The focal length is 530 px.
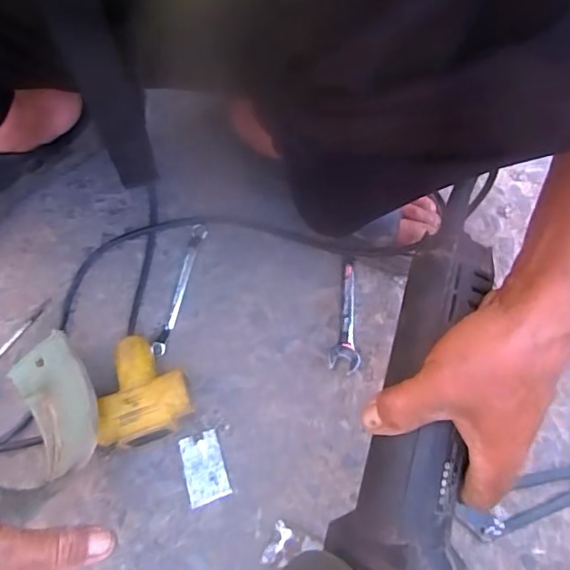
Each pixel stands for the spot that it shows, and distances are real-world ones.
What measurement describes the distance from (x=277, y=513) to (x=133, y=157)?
1.038ft

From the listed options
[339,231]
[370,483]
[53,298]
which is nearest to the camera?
[370,483]

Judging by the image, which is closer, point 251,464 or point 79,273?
point 251,464

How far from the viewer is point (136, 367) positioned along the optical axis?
1.548 ft

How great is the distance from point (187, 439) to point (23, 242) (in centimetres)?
27.0

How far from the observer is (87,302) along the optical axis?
0.526 metres

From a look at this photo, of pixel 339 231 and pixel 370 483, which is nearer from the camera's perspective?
pixel 370 483

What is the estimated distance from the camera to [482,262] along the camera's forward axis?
13.80 inches

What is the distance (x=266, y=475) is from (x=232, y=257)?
0.661 feet

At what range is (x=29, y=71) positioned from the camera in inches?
16.03

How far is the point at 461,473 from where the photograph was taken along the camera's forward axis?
344 millimetres

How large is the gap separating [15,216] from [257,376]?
0.313 meters

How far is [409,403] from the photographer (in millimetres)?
308

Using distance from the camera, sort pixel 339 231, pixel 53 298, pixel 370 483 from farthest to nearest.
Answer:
1. pixel 53 298
2. pixel 339 231
3. pixel 370 483

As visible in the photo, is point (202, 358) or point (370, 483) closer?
point (370, 483)

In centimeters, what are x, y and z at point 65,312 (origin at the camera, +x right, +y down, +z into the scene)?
(-21.4, 2.4, 52.2)

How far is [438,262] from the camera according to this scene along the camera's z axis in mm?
347

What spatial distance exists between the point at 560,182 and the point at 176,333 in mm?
351

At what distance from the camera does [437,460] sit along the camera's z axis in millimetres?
332

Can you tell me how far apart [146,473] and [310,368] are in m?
0.169

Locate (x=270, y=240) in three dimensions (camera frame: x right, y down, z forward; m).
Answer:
(-0.016, -0.049, 0.545)

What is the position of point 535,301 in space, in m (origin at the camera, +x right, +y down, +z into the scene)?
(0.136, 0.008, 0.293)

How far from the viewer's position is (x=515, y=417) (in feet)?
0.984
